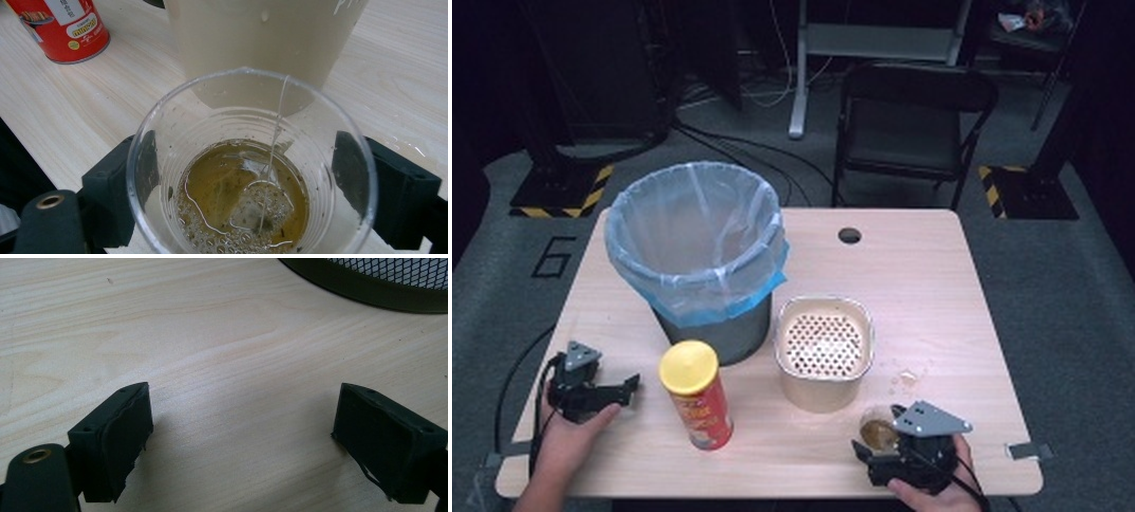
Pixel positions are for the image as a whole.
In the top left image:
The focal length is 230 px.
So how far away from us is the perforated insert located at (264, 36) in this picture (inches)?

about 4.7in

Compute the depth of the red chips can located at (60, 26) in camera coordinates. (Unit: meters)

about 0.206m

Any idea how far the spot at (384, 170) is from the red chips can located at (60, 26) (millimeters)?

about 260mm

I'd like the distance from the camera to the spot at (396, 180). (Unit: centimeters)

about 6.5cm

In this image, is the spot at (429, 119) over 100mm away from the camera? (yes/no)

yes

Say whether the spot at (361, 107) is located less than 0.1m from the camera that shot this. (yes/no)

no

